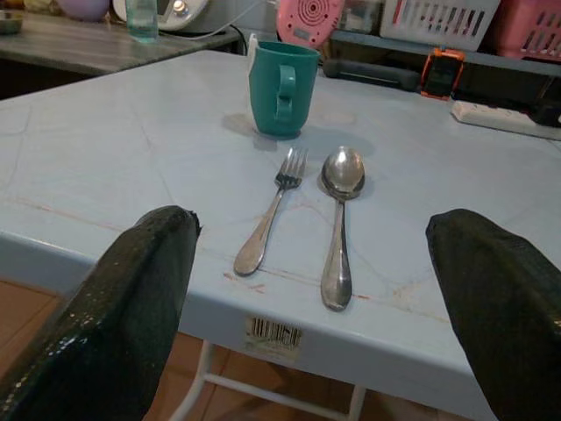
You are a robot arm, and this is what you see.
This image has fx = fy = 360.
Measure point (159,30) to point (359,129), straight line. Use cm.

around 71.9 centimetres

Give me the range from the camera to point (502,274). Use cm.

around 7.0 centimetres

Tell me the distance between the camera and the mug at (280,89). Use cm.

around 35.5 centimetres

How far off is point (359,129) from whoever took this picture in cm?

around 49.0 centimetres

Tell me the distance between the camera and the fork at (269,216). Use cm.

around 27.6 centimetres

